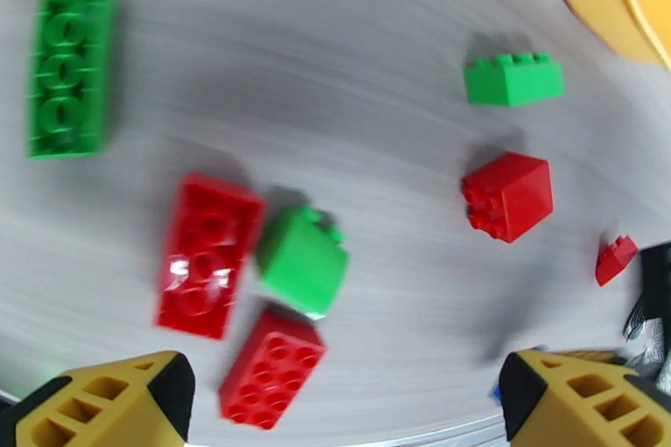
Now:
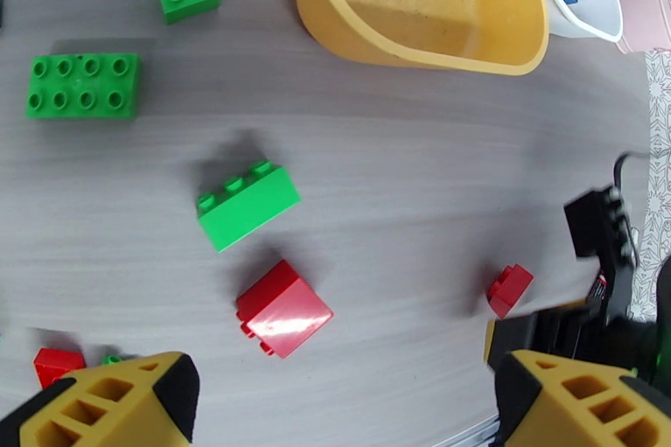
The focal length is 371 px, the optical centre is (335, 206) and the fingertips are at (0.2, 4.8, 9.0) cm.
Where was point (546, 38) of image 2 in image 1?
out of view
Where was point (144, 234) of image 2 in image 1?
[411, 71]
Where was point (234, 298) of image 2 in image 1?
[461, 176]
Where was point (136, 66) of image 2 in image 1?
out of view
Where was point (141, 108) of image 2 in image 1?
out of view
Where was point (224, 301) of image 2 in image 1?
[455, 175]
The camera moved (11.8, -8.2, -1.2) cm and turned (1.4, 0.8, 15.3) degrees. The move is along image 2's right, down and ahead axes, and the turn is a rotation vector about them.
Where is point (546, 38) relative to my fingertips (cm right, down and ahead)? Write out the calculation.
Match in image 1: out of view, so can't triangulate
Depth by eye ≈ 18.7 cm
Right of the camera ≈ 13.6 cm
Down from the camera ≈ -10.8 cm
Offset = (right, down, depth) − fingertips = (13.6, -10.8, 18.7) − (0.2, 4.8, 9.0) = (13.4, -15.6, 9.7) cm
Between the fingers? no
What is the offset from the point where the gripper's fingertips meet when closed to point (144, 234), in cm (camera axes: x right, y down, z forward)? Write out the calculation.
Match in image 1: (411, 71)
Lens distortion: too large to triangulate
Depth by eye ≈ 17.6 cm
Right of the camera ≈ -10.2 cm
Down from the camera ≈ 1.5 cm
Offset = (right, down, depth) − fingertips = (-10.2, 1.5, 17.6) − (0.2, 4.8, 9.0) = (-10.4, -3.3, 8.6) cm
Between the fingers? no
